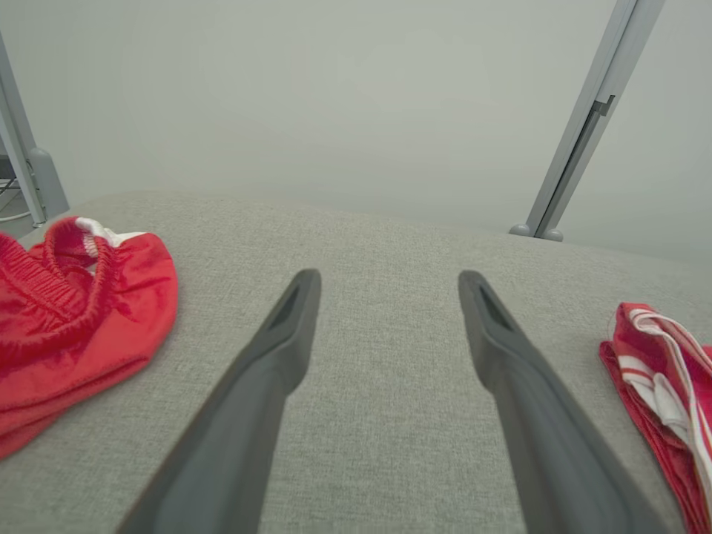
Looking through the camera, point (100, 176) is about 0.767 meters away.
Seen from the camera, point (202, 128) lies at a depth of 0.675 meters.
The z-distance from the camera to point (492, 24) is 0.509 meters.
The actual distance between point (492, 24) and point (133, 320) is close to 0.589 meters.
As for point (133, 320) and point (297, 298), the farther away is point (133, 320).
Looking at point (681, 87) and point (447, 515), the one further back is point (681, 87).
